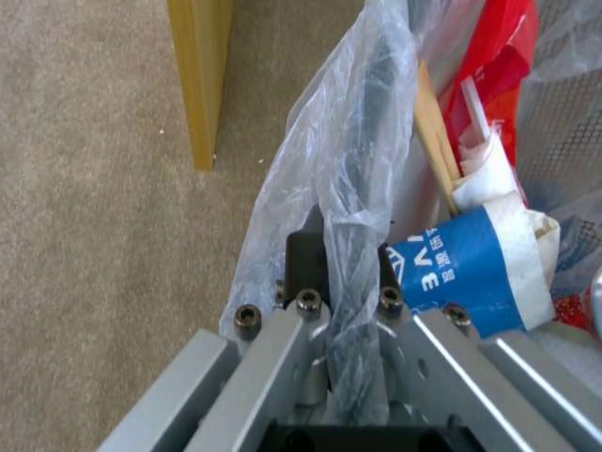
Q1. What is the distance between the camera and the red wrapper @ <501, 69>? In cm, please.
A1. 11.9 cm

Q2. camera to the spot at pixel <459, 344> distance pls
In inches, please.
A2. 3.1 in

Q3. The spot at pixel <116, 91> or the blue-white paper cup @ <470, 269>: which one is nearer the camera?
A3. the blue-white paper cup @ <470, 269>

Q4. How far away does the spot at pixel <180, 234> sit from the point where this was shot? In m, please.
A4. 0.431 m

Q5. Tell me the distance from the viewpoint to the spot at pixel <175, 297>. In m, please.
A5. 0.402 m

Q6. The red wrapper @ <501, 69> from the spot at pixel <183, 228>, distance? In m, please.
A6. 0.402 m

